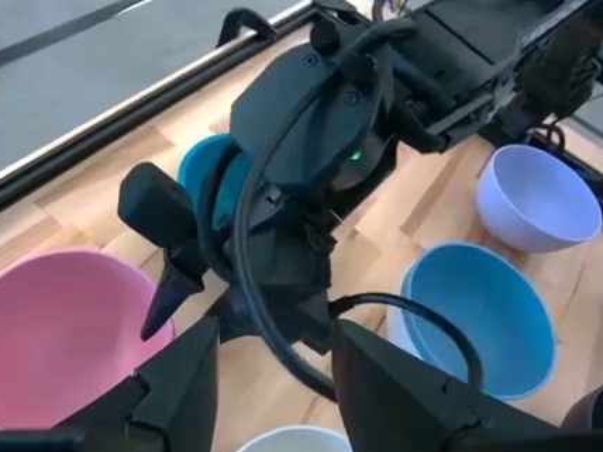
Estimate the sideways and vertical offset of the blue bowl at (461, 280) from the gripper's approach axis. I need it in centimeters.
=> 22.2 cm right, 12.6 cm down
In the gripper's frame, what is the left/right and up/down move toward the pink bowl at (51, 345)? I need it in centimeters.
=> 16.8 cm left, 14.7 cm down
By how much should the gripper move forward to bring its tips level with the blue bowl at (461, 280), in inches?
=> 13.2 in
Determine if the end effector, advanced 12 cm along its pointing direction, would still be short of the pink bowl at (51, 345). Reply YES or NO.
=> YES
